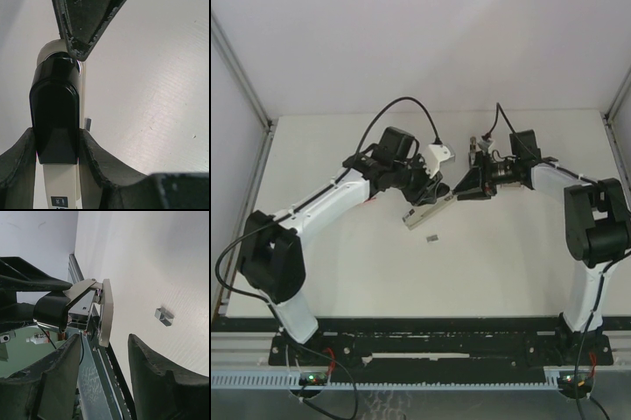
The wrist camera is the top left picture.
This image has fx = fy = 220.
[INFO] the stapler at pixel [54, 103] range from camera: 11.7 cm
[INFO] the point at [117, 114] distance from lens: 30.5 cm
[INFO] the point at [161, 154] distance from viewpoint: 32.3 cm
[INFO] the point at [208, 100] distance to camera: 33.5 cm
